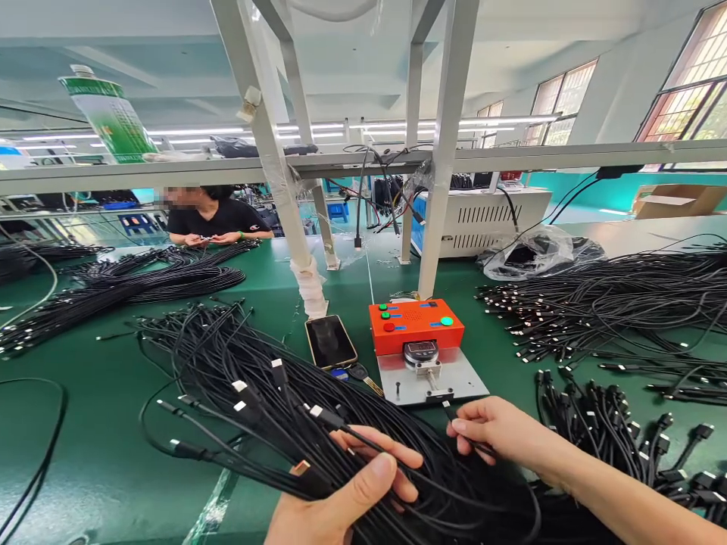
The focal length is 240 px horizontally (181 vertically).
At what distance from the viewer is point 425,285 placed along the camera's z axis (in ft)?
1.925

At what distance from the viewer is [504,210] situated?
0.759 meters

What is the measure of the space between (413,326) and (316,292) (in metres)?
0.266

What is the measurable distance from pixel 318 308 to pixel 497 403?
1.425ft

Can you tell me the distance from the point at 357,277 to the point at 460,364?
600 mm

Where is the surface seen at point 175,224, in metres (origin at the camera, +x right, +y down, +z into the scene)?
(-1.059, -0.364, 1.417)

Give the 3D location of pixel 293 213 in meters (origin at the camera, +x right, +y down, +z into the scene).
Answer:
(-0.128, -0.145, 0.447)

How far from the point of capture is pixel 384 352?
1.372ft

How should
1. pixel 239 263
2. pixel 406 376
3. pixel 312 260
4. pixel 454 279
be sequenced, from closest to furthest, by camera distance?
1. pixel 406 376
2. pixel 312 260
3. pixel 454 279
4. pixel 239 263

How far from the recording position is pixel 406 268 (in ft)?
3.007

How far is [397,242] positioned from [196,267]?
0.850 m

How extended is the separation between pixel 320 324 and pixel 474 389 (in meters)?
0.419

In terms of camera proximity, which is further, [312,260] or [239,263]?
[239,263]

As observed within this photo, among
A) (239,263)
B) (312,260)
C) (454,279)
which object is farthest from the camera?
(239,263)

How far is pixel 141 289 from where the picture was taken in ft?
2.675

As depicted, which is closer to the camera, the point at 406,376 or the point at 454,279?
the point at 406,376

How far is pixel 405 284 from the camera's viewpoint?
0.943m

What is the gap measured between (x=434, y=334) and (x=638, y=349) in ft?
1.349

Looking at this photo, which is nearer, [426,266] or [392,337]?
[392,337]

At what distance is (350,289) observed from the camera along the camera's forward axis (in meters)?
0.951

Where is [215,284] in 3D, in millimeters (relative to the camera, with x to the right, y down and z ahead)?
(-484, 53, 816)

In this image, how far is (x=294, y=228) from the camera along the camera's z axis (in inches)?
18.33

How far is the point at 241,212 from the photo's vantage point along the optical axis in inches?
55.76
